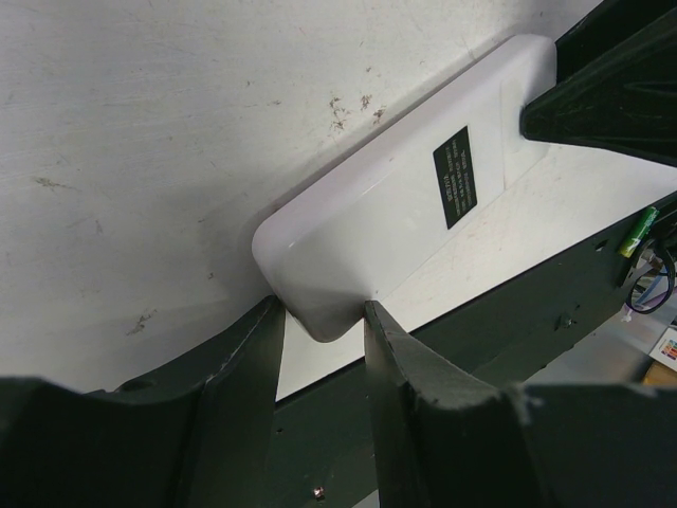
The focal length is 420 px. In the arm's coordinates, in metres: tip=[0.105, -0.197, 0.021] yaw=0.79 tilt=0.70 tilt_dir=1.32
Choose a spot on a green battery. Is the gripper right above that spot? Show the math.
Green battery: at (642, 227)
Going straight down, the gripper lands at: (322, 306)
Error right in the image ≈ 0.309 m
Error up in the image ≈ -0.059 m (measured parallel to the ground, though from here the point appears above the landing spot)
Image right, in the arm's axes = (cos(yaw), sin(yaw)) = (cos(0.79), sin(0.79)) = (0.704, 0.710)
Image up, in the arm's axes = (-sin(yaw), cos(yaw)) = (-0.710, 0.704)
Move = error right * image right + error up * image up = 0.309 * (0.704, 0.710) + (-0.059) * (-0.710, 0.704) = (0.259, 0.178) m
Goal = tip + move = (0.105, -0.197) + (0.259, 0.178) = (0.364, -0.019) m
Distance to move = sqrt(0.259^2 + 0.178^2) = 0.314 m
Lined up (within 0.02 m)? 0.314 >= 0.02, so no
